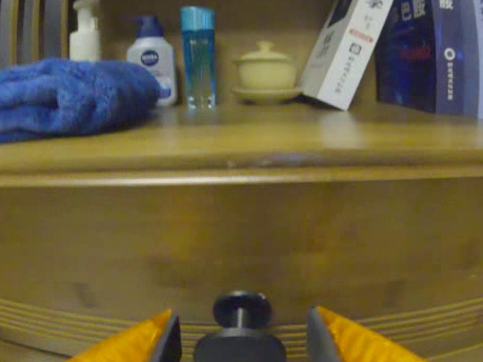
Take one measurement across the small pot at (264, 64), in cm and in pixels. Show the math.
Physical size ≈ 6.4 cm
Edge pixels: (237, 67), (294, 63)
Apparent size = sqrt((294 - 237)^2 + (67 - 63)^2) = 57 px
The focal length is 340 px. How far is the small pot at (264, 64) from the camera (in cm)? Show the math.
Distance from the camera = focal length * physical size / apparent size = 340 * 6.4 / 57 = 38.2 cm
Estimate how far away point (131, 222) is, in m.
0.145
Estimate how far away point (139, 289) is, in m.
0.157
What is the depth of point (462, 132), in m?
0.193
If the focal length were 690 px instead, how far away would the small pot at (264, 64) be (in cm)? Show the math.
Distance from the camera = focal length * physical size / apparent size = 690 * 6.4 / 57 = 77.5 cm
